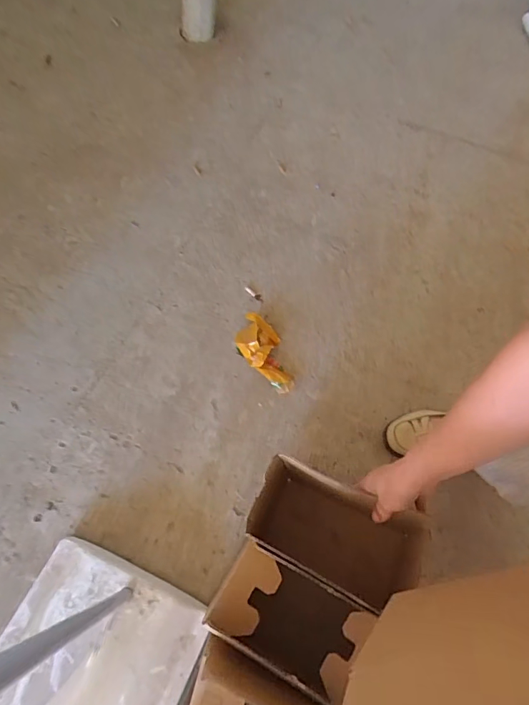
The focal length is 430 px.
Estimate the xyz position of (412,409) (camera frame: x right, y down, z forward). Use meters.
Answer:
(0.319, 0.122, 0.933)

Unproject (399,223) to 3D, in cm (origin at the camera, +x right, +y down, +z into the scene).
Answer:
(37.1, -35.3, 118.8)

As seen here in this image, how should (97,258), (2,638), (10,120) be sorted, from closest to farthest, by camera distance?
1. (2,638)
2. (97,258)
3. (10,120)

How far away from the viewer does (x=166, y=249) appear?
3.685ft

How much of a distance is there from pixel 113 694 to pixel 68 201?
1.10 metres

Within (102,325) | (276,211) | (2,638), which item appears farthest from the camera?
(276,211)

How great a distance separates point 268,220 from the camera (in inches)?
46.59

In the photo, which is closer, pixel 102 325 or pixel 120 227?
pixel 102 325

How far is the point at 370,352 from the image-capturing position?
1.01 meters

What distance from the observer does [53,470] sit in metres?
0.82

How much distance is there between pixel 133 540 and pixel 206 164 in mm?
1022

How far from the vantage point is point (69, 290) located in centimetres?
102.3

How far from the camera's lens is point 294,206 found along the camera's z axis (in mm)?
1216

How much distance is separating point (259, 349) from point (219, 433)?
196 millimetres

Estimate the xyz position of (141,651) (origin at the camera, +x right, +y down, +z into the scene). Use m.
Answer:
(-0.189, 0.459, 0.665)

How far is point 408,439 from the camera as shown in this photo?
0.86m

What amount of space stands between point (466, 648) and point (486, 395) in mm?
197

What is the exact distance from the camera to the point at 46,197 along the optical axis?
1.17 meters

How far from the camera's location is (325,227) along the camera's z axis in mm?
1174

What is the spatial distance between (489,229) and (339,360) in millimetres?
578

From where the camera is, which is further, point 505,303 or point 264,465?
point 505,303

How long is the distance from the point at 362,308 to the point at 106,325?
1.975 ft

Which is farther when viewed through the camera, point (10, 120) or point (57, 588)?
point (10, 120)
